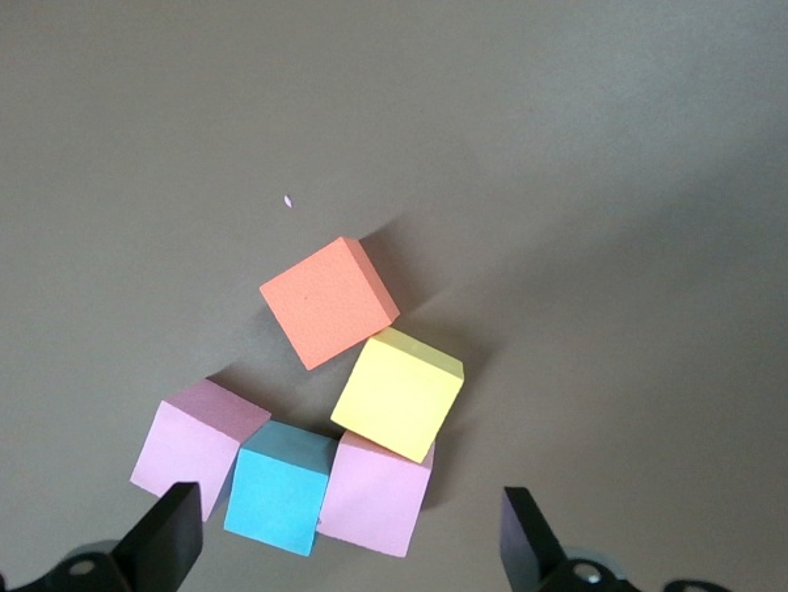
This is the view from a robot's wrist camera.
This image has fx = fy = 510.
> My fingers need to get to the orange block at (329, 302). Left or right, up or down, forward or back, by how much each? Give it in mm. Roughly is fine. Use signs: + is right and down and forward.
(-22, -61, 143)
> My fingers need to get to the yellow block at (404, 383). Left or right, up or down, forward or back, by how much each? Give it in mm. Roughly is fine. Positive means right and down and forward.
(22, -12, 142)
> Going 100 mm along the direction the fingers point: short of the purple block at (201, 427) still? Return a boolean.
true
> If you want to line up with the purple block at (201, 427), is it a left or a right move?
left
